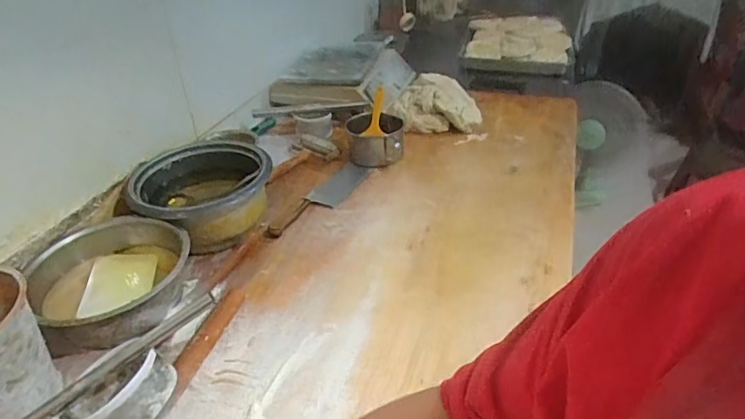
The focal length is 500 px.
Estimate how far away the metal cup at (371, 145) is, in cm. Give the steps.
Opposite edges: (347, 141), (404, 141)
Physical size ≈ 10.6 cm
Size in pixels = 404 − 347 = 57 px
Depth = focal length × physical size ÷ size in pixels = 500 × 10.6 ÷ 57 = 93.0 cm
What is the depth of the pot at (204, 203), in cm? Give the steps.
Opposite edges: (123, 197), (267, 197)
Physical size ≈ 23.7 cm
Size in pixels = 267 − 123 = 144 px
Depth = focal length × physical size ÷ size in pixels = 500 × 23.7 ÷ 144 = 82.3 cm
